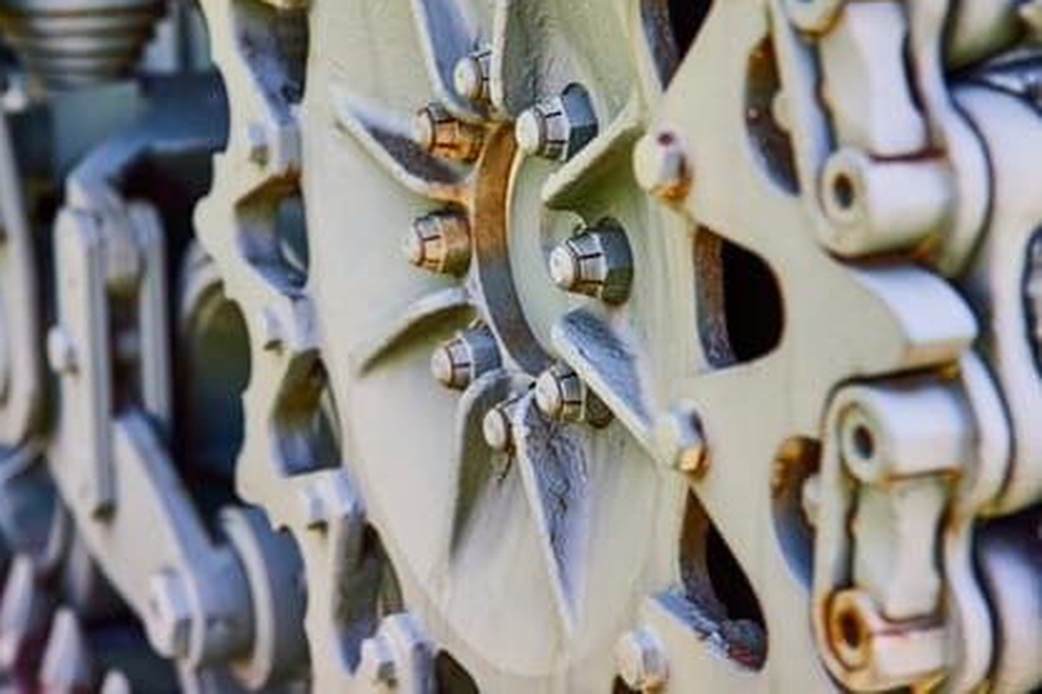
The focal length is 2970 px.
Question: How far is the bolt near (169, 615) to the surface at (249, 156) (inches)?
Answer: 13.4 in

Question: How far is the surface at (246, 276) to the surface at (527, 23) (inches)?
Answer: 12.2 in

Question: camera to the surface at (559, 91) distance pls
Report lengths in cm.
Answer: 152.8 cm

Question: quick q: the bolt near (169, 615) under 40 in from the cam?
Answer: Nope

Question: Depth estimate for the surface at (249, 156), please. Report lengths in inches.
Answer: 68.5 in

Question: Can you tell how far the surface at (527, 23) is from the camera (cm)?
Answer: 152.8 cm

